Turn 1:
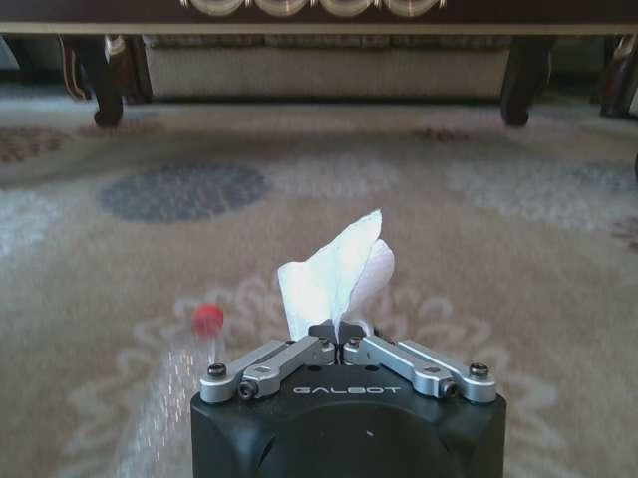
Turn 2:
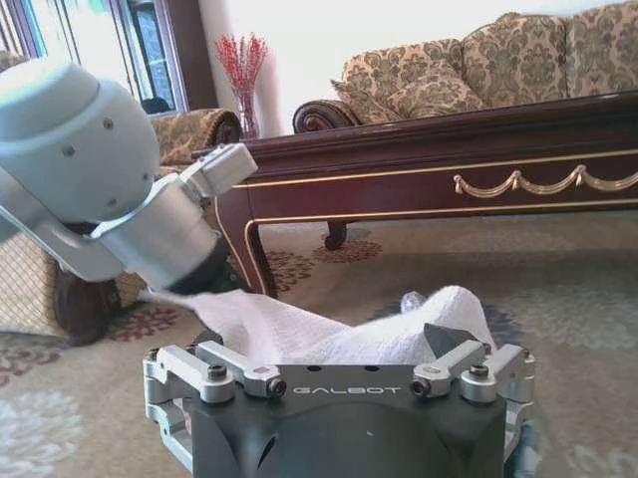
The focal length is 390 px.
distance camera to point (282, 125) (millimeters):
3081
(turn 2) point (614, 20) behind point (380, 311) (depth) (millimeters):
878
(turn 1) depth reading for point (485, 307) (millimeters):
487
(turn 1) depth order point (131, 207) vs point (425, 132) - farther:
point (425, 132)
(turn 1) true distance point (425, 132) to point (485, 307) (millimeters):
982
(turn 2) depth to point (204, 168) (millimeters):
286
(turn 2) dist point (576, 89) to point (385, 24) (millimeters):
1265
